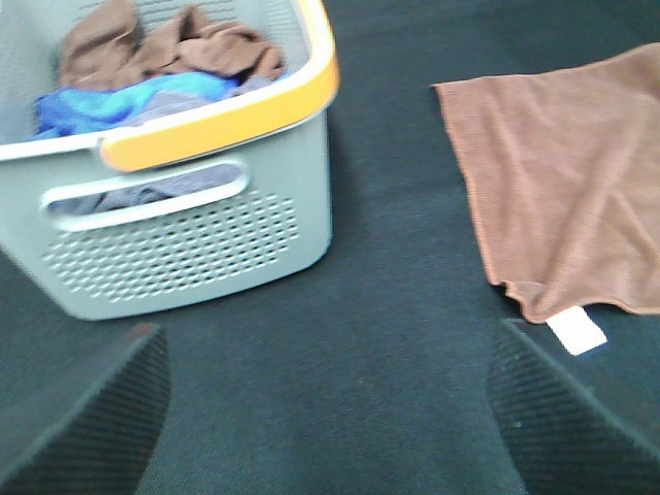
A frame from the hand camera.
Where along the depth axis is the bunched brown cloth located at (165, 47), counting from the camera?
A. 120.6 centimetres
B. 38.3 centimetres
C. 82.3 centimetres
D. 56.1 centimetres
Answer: D.
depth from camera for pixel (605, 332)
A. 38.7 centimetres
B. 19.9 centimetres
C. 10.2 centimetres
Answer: A.
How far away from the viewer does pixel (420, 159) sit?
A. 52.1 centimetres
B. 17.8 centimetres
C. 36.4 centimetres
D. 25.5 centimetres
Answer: A.
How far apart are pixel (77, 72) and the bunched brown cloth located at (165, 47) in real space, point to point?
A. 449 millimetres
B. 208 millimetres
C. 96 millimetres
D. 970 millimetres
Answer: C.
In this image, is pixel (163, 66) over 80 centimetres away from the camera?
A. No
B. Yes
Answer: A.
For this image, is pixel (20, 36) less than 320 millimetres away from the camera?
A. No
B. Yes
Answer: A.
